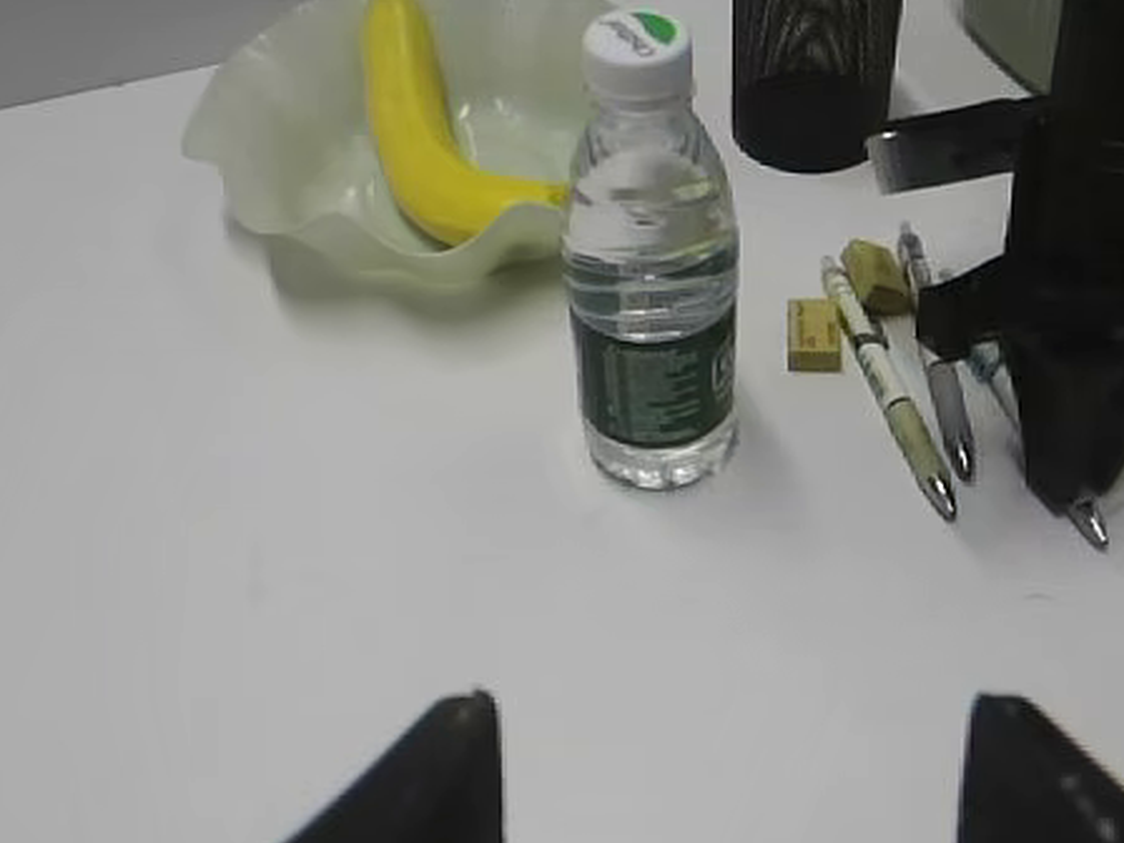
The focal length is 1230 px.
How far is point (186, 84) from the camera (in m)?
0.641
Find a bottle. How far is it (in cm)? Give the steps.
Pixel: (653, 234)
Opposite edges: (563, 249), (736, 249)
Size in the image = 736 - 563 = 173 px
Physical size ≈ 5.5 cm
Distance = focal length × physical size / size in the image = 1230 × 5.5 / 173 = 39.1 cm
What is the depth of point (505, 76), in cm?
61.4
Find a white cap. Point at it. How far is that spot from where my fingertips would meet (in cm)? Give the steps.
Where the fingertips would meet: pixel (729, 815), depth ≈ 12.0 cm
White cap: pixel (636, 51), depth ≈ 34.2 cm
Ahead = object depth - fingertip depth = 34.2 - 12.0 = 22.2 cm
Right of the fingertips ≈ -2.1 cm
Down from the fingertips ≈ -14.6 cm
Total distance = √(ahead² + right² + down²) = √(22.2² + (-2.1)² + (-14.6)²) = 26.7 cm
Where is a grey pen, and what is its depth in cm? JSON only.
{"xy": [947, 397], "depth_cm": 47.3}
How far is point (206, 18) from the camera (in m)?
0.641
